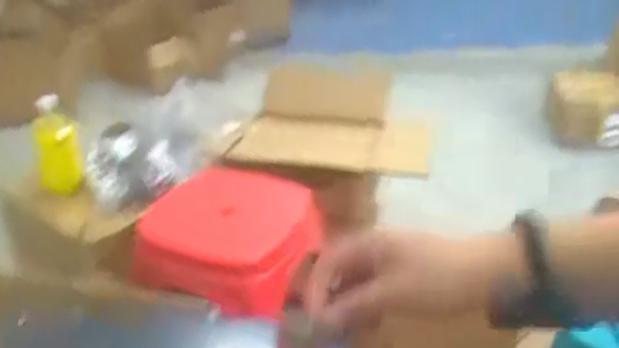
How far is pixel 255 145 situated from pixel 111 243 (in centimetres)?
61.2

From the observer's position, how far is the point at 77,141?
1269 millimetres

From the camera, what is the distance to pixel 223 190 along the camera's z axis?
117.7cm

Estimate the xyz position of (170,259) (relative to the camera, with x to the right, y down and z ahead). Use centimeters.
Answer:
(-22.0, 13.6, 104.0)

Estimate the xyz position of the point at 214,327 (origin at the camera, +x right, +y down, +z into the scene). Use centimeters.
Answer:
(-14.5, 23.5, 100.3)

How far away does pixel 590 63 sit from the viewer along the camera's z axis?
85.40 inches

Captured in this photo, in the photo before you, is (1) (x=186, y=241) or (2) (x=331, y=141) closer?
(1) (x=186, y=241)

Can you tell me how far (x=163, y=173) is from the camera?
1313 mm

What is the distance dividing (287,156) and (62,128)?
61.3cm

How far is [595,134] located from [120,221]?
1.506 metres

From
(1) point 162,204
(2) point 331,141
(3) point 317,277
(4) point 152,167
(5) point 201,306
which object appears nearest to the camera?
(3) point 317,277

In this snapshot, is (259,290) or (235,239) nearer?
(259,290)

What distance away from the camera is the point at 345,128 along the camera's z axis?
1.587 metres

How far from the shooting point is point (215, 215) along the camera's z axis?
119.8cm

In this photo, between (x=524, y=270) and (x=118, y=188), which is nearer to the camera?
(x=524, y=270)

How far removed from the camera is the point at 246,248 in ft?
4.002

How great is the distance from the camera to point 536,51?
2.471 meters

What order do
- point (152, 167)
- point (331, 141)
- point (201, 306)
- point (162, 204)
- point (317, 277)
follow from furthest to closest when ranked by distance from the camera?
point (331, 141) → point (152, 167) → point (162, 204) → point (201, 306) → point (317, 277)

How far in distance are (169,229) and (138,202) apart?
167mm

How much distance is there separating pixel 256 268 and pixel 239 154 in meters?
0.696

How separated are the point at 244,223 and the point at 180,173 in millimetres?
189

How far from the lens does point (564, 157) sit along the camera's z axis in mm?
2049

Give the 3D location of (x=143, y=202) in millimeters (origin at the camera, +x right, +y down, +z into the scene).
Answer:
(-336, 57, 1331)
